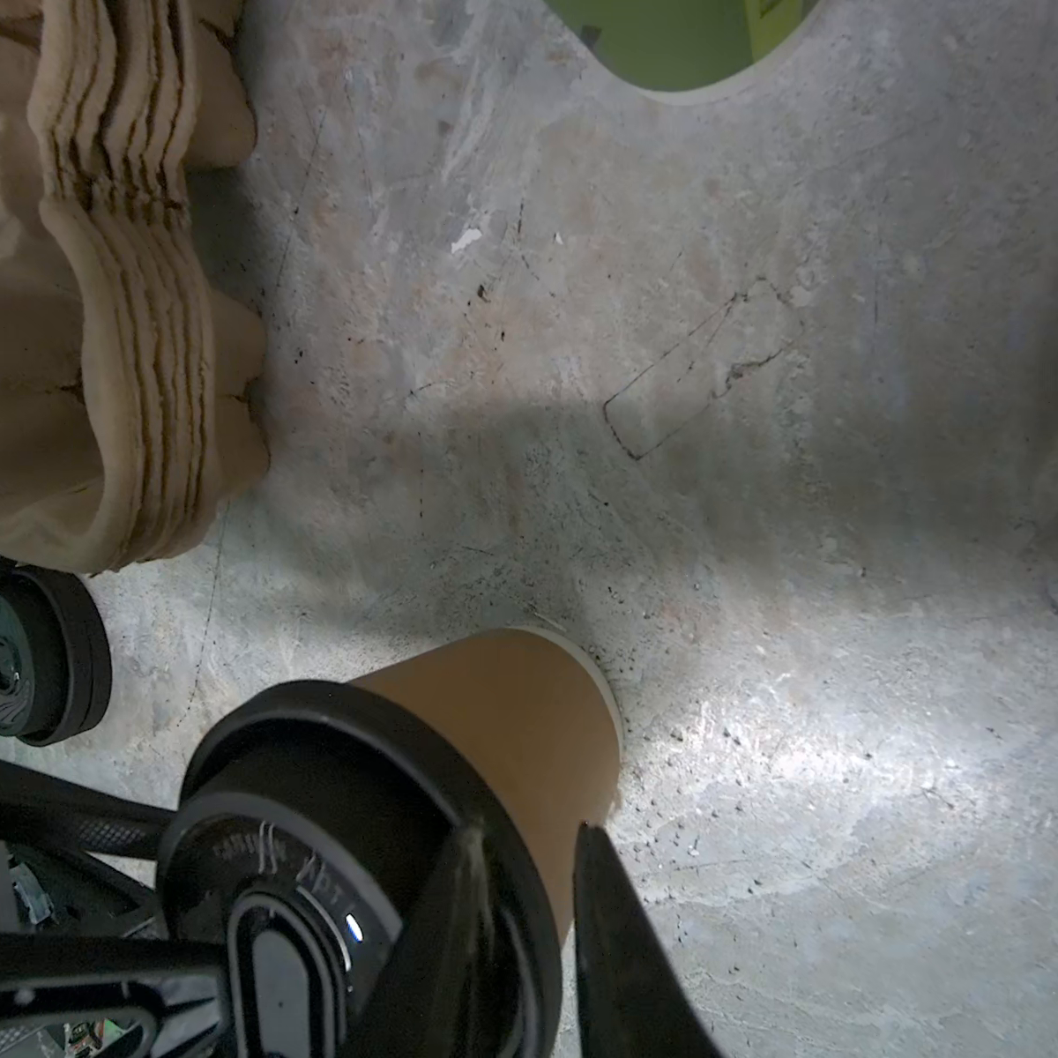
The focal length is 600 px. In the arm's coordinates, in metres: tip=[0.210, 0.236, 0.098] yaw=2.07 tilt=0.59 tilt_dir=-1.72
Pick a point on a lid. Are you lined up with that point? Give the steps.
Lid: pixel (331, 823)
Going straight down, the gripper lands at: (664, 665)
Error right in the image ≈ -0.028 m
Error up in the image ≈ 0.004 m
Image right, in the arm's axes = (cos(yaw), sin(yaw)) = (cos(2.07), sin(2.07)) = (-0.479, 0.878)
Image up, in the arm's axes = (-sin(yaw), cos(yaw)) = (-0.878, -0.479)
Move = error right × image right + error up × image up = -0.028 × (-0.479, 0.878) + 0.004 × (-0.878, -0.479) = (0.010, -0.027) m
Target = tip + move = (0.210, 0.236) + (0.010, -0.027) = (0.220, 0.209) m
Length of the move = √(0.010² + (-0.027)²) = 0.029 m
Lined up (within 0.02 m)? 0.029 ≥ 0.02, so no
